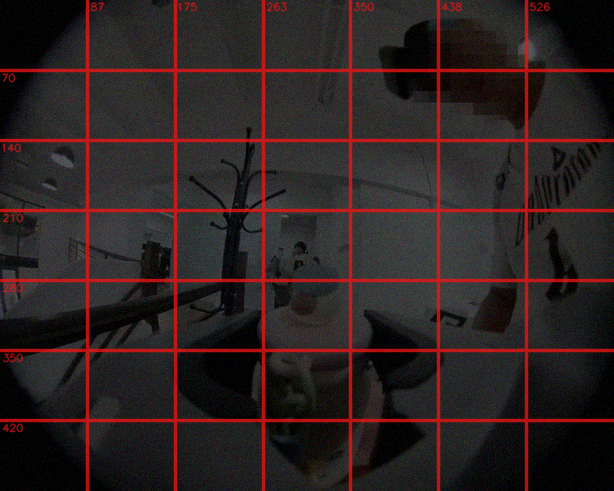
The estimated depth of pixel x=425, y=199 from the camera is 5 ft.
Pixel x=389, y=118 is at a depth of 5 ft.
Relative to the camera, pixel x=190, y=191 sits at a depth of 10 ft.
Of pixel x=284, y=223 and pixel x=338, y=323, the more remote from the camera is pixel x=284, y=223.
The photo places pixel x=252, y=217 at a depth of 11 ft.
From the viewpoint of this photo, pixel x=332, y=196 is 11 ft away.
